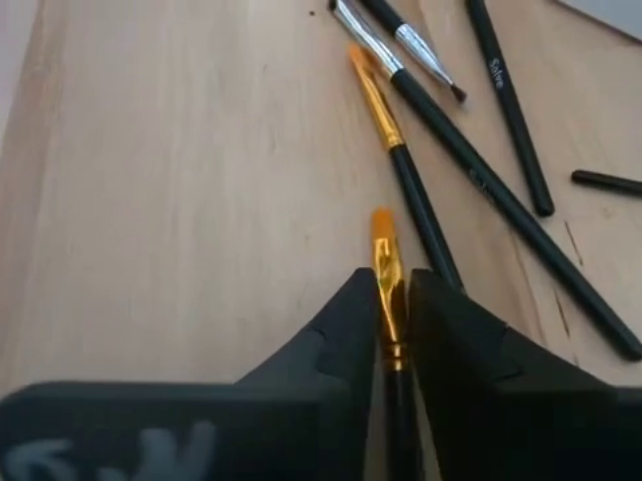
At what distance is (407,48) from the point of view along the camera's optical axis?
120mm

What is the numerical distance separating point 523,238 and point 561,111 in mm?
43

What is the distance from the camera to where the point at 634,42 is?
12.1 cm

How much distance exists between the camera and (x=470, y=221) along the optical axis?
0.096 metres

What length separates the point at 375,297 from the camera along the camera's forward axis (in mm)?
89

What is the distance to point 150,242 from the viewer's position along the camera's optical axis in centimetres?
9.9

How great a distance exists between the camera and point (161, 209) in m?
0.103

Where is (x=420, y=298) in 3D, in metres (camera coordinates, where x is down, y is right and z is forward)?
(0.012, 0.021, 0.088)

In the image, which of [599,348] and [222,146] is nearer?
[599,348]

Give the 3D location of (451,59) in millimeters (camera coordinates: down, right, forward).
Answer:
(-51, 37, 120)

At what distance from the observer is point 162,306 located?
9.3 centimetres

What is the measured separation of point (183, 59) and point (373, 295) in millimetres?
85

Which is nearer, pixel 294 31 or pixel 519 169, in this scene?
pixel 519 169

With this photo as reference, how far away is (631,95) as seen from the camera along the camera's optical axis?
11.3 cm

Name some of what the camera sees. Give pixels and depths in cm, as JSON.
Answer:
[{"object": "orange bristles", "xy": [383, 225], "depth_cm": 9.6}, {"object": "orange-tipped brush", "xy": [385, 267], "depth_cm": 9.2}]

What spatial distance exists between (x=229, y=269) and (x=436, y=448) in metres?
0.056

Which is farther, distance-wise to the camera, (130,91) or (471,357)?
(130,91)

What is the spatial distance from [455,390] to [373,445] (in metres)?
0.022
